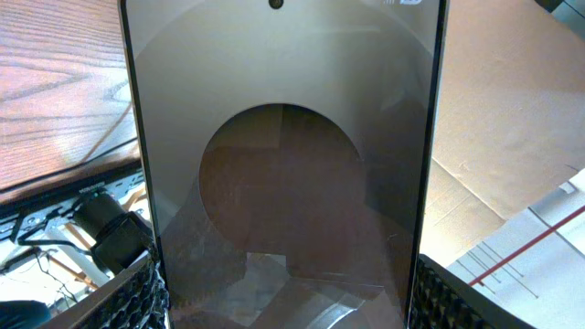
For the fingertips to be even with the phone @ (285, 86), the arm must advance 0.9 cm.
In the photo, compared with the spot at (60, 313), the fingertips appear higher.
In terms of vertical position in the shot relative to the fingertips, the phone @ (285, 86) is further up.
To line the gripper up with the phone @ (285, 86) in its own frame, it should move 0.1 cm to the left and 5.6 cm up.
